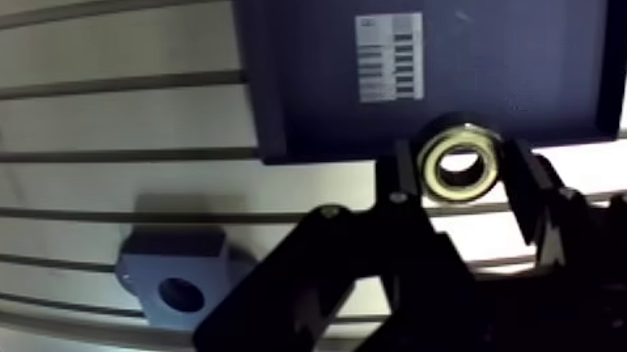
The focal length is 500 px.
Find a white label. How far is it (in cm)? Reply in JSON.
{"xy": [388, 56], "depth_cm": 27.6}
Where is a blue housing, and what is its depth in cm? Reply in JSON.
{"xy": [174, 278], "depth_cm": 32.0}
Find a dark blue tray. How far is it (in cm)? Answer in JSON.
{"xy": [306, 17], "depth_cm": 26.6}
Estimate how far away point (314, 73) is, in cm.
27.9
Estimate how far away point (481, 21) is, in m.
0.271
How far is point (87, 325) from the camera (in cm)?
36.8
